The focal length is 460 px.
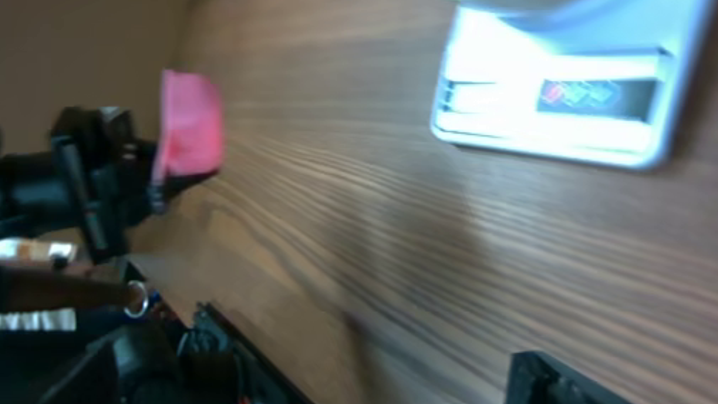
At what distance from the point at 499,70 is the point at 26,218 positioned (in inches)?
13.11

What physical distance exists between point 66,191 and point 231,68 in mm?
448

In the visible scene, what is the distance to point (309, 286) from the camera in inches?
18.31

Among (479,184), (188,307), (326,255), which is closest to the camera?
(479,184)

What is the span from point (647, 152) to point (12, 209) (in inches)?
14.96

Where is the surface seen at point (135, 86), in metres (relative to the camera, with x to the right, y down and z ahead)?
(-0.430, -0.223, 0.851)

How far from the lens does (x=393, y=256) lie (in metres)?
0.392

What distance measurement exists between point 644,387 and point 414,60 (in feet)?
0.959

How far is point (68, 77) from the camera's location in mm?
780

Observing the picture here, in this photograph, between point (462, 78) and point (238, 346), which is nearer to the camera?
point (462, 78)

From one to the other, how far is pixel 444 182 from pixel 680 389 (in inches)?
7.48

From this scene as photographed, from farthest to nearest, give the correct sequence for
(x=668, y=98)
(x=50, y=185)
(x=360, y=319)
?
(x=360, y=319) > (x=50, y=185) > (x=668, y=98)

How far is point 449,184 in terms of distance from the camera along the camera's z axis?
36.3 centimetres

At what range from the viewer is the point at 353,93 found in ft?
1.530

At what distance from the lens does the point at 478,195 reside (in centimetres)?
34.4

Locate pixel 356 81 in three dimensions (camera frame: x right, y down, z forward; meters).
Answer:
(-0.004, -0.121, 0.466)

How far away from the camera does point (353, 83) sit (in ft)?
1.539

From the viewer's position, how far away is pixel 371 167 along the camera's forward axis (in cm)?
42.9

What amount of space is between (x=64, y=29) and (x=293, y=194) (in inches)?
23.14

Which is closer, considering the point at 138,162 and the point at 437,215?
the point at 138,162

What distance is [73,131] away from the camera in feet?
0.931

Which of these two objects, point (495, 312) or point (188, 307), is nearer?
point (495, 312)

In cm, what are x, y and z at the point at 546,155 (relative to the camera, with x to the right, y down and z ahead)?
(11.8, -2.9, 30.1)
